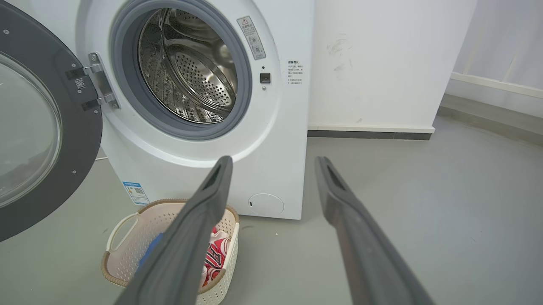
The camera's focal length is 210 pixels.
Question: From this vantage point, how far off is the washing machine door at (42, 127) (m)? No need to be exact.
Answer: 0.41 m

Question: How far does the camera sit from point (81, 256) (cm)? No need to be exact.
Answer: 63 cm

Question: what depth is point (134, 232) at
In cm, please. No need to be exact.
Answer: 56 cm

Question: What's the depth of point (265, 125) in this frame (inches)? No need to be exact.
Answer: 20 in

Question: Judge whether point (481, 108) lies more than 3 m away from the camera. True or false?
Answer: false

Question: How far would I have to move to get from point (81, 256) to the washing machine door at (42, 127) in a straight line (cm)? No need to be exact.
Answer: 46 cm

